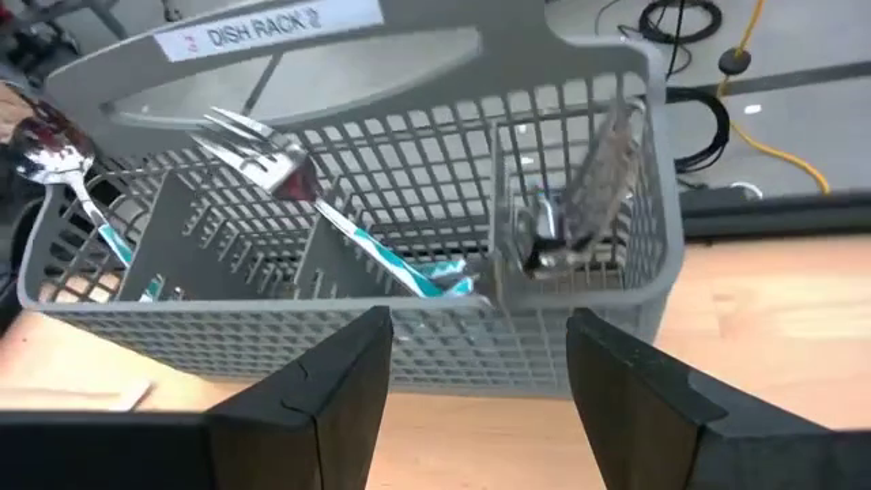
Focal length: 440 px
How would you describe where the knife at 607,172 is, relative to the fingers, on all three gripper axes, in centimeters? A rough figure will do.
Head 5cm to the right, 2cm up and 7cm forward.
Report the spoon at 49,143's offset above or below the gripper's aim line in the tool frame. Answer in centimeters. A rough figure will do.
For the arm to point straight at the spoon at 49,143, its up/down shift in the end effector's frame is 3cm up.
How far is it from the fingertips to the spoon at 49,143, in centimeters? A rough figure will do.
Around 25cm to the spoon at 49,143.
